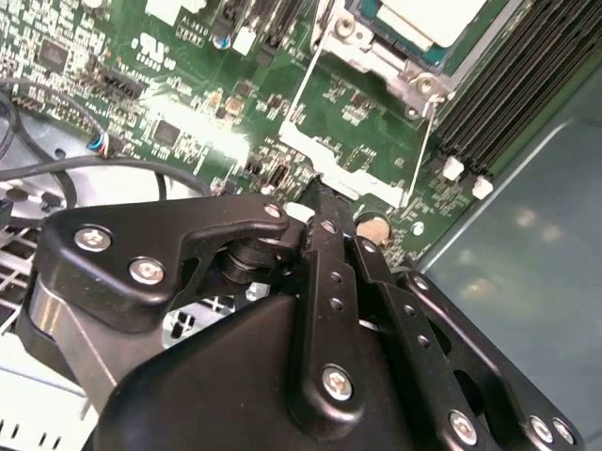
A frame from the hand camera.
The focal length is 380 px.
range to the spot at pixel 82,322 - 64 mm.
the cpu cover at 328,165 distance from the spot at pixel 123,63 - 109 mm.
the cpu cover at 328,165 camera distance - 198 mm.
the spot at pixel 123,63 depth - 171 mm.
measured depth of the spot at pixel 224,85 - 177 mm.
